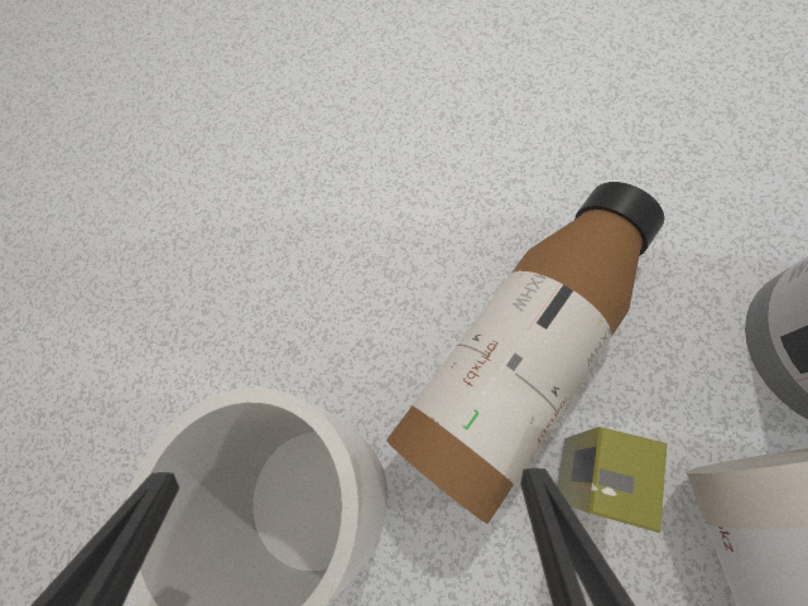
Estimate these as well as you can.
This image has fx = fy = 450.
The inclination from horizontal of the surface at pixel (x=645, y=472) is 0°.
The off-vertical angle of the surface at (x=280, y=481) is 90°.
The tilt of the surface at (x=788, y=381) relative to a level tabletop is 90°.
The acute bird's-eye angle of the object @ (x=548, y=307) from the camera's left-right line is 52°.
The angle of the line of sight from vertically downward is 22°.
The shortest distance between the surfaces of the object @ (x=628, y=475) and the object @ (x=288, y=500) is 6 cm.
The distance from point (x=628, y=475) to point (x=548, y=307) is 5 cm.
